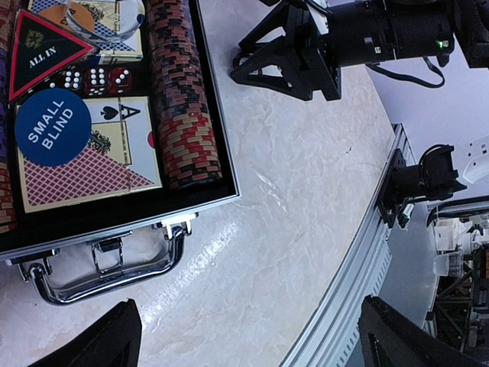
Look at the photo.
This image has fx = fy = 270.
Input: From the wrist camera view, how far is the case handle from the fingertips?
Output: approx. 113 mm
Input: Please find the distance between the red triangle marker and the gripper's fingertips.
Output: approx. 181 mm
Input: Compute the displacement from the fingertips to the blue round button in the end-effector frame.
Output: left by 112 mm, up by 64 mm, forward by 67 mm
